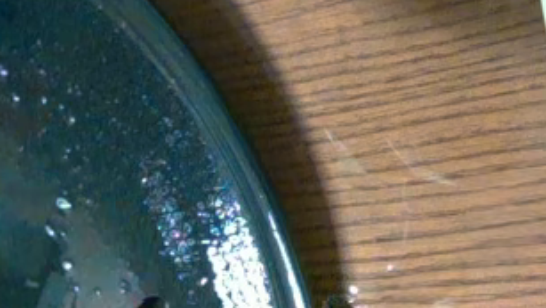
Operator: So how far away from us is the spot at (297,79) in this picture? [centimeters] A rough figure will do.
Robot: 17
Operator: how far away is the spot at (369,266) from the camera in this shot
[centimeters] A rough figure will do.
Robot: 18
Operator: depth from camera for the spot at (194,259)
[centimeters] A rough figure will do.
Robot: 18
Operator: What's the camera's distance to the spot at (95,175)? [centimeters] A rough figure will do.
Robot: 18
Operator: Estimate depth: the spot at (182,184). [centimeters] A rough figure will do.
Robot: 18
